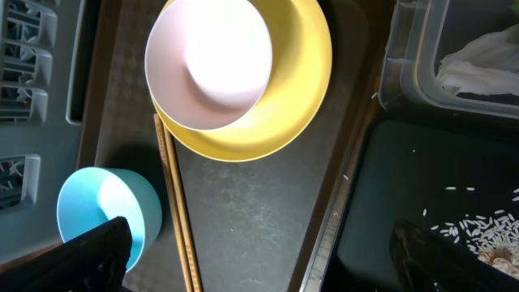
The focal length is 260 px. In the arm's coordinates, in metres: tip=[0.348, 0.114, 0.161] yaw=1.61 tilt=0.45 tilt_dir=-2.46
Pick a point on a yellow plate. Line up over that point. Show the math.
Yellow plate: at (271, 126)
Spot straight below the gripper: (306, 169)
Gap right in the picture ~ -0.034 m
Gap up in the picture ~ 0.041 m
Picture right, in the arm's axes = (cos(yaw), sin(yaw)) = (cos(1.61), sin(1.61)) = (-0.039, 0.999)
Picture up, in the arm's axes = (-sin(yaw), cos(yaw)) = (-0.999, -0.039)
Move = gap right * picture right + gap up * picture up = -0.034 * (-0.039, 0.999) + 0.041 * (-0.999, -0.039) = (-0.040, -0.036) m
New position = tip + move = (0.348, 0.114) + (-0.040, -0.036) = (0.308, 0.078) m
Length of the move = sqrt((-0.040)**2 + (-0.036)**2) = 0.054 m
Lined up to begin with (within 0.02 m)? 0.054 >= 0.02, so no
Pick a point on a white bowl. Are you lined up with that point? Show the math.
White bowl: at (208, 66)
Spot straight below the gripper: (306, 169)
Gap right in the picture ~ -0.099 m
Gap up in the picture ~ 0.102 m
Picture right, in the arm's axes = (cos(yaw), sin(yaw)) = (cos(1.61), sin(1.61)) = (-0.039, 0.999)
Picture up, in the arm's axes = (-sin(yaw), cos(yaw)) = (-0.999, -0.039)
Move = gap right * picture right + gap up * picture up = -0.099 * (-0.039, 0.999) + 0.102 * (-0.999, -0.039) = (-0.098, -0.103) m
New position = tip + move = (0.348, 0.114) + (-0.098, -0.103) = (0.250, 0.011) m
Length of the move = sqrt((-0.098)**2 + (-0.103)**2) = 0.142 m
Lined up (within 0.02 m)? 0.142 >= 0.02, so no
